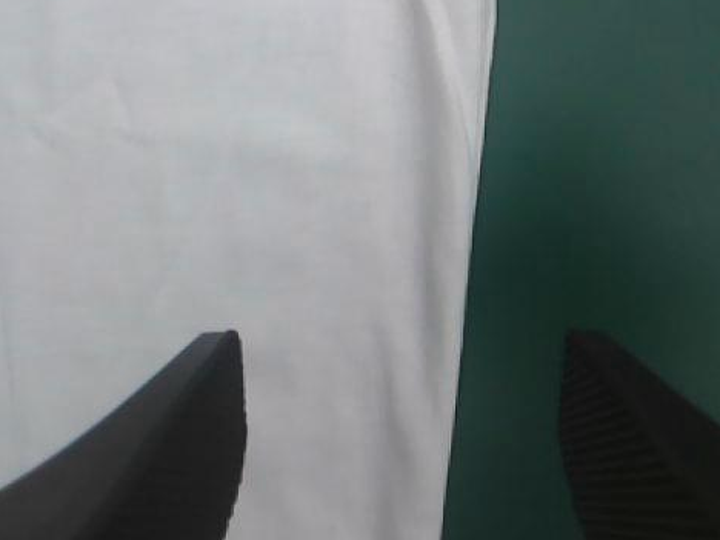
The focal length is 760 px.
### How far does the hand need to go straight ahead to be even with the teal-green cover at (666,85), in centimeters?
8.9cm.

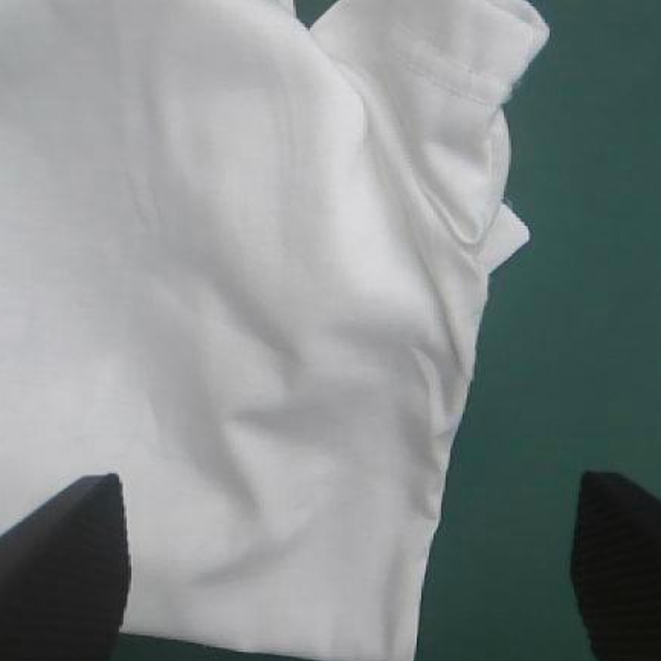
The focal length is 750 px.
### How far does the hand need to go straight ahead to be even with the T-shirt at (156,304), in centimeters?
14.8cm.

